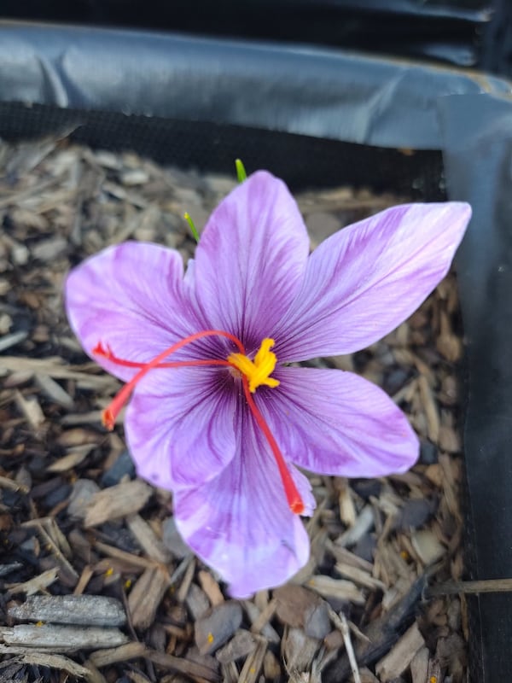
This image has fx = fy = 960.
In this photo, of the pale wood chip at pixel (70, 610) and the yellow stamen at pixel (257, 365), the one closer to the camera is the yellow stamen.
The depth of the pale lilac petal at pixel (370, 279) is 16.6 cm.
From the camera's viewpoint, the closer of the point at (106, 75) and the point at (146, 493) is the point at (146, 493).
The estimated depth of the point at (131, 201) from the camera is 27.6 cm.
Relative to the camera, the point at (450, 326) sits at a depth of 25.9 cm.
The distance from the pale lilac petal at pixel (370, 279) to the yellow stamen at pixel (257, 365) is 2.5 cm.
